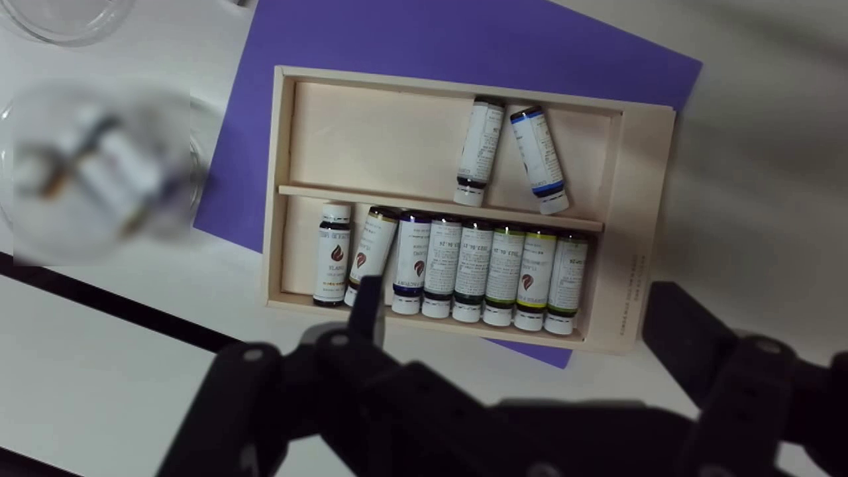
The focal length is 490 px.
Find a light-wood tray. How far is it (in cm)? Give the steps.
Pixel: (366, 128)
Edges: (267, 187), (654, 231)
Size in pixels = √((654 - 267)² + (231 - 187)²) = 389 px
Real size ≈ 28.8 cm
Distance = focal length × real size / size in pixels = 490 × 28.8 / 389 = 36.3 cm
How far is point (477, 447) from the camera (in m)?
0.075
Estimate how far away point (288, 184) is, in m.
0.384
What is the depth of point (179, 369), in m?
0.414
